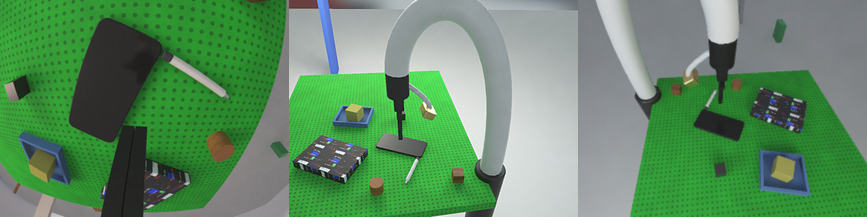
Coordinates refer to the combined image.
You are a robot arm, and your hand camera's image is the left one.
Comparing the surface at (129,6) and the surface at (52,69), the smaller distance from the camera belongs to the surface at (129,6).
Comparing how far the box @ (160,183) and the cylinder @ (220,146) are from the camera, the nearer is the cylinder.
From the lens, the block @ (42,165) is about 8.2 inches away.
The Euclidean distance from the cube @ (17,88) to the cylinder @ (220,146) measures 11.8 inches.
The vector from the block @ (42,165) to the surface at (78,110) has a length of 6.2 inches.
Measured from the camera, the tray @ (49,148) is 8.2 inches away.
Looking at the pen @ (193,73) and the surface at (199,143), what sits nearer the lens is the pen @ (193,73).
